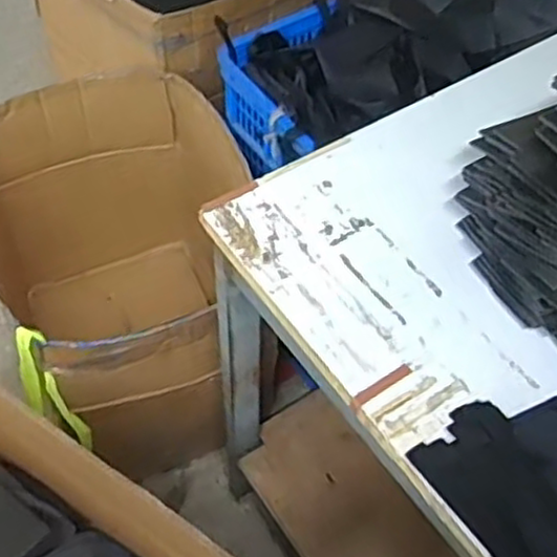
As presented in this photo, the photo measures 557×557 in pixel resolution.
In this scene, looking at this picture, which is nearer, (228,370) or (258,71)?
(228,370)

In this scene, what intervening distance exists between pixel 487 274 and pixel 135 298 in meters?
0.973

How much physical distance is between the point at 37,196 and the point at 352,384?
2.941 feet

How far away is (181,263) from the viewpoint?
5.002 ft

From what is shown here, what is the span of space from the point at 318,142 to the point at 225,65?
0.694ft

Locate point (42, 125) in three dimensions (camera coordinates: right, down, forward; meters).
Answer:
(-0.400, -0.260, 1.249)

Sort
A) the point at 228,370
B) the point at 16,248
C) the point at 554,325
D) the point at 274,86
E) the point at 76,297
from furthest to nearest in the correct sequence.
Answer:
the point at 76,297
the point at 16,248
the point at 274,86
the point at 228,370
the point at 554,325

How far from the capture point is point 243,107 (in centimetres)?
114.3

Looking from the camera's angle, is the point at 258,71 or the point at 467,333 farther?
the point at 258,71

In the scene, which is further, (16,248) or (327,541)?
(16,248)

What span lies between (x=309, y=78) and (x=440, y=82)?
0.221m

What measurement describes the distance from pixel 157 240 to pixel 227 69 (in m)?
0.486

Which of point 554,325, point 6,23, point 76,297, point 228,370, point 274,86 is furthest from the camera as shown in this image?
point 6,23

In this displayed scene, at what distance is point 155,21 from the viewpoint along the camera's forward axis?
122.1cm

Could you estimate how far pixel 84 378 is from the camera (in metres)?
1.011

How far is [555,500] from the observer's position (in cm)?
59.5

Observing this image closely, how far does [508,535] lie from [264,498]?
626 millimetres

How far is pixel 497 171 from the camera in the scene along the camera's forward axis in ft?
2.296

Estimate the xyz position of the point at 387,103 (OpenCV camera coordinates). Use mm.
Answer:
(156, -251, 1056)

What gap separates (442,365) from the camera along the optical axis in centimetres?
67.9

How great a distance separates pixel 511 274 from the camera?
0.693 meters

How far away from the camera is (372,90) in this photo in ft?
3.467

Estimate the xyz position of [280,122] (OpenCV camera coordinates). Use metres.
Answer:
(0.003, -0.224, 1.057)
